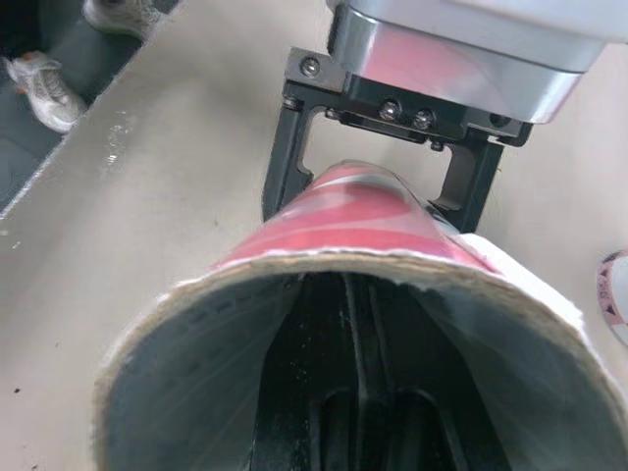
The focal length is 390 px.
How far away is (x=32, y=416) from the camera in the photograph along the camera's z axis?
155 millimetres

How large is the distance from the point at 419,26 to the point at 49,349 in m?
0.184

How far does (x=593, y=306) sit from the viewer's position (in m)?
0.228

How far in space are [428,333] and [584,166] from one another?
26.6cm

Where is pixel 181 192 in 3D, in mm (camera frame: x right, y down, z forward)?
(-70, -23, 198)

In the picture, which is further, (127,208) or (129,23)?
(129,23)

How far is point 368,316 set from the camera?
0.209 ft

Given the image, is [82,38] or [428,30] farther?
[82,38]

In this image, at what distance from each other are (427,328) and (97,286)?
163mm

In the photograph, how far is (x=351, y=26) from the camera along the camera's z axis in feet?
0.239

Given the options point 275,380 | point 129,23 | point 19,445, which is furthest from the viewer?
point 129,23

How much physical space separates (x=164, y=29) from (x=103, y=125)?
73mm

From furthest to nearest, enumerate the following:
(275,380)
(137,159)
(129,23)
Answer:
(129,23)
(137,159)
(275,380)

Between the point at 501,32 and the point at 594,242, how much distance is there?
0.753 feet

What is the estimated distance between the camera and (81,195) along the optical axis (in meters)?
0.188

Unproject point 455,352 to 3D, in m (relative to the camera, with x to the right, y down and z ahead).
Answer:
(0.022, 0.018, 0.062)

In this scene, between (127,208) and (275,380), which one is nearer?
(275,380)

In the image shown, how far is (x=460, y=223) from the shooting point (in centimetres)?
13.5

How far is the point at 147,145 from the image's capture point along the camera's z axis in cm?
20.3

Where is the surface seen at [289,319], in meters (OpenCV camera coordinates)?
(-0.004, 0.014, 0.065)

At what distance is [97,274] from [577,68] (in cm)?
19.0

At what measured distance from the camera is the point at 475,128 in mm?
118

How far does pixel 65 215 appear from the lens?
0.183 meters
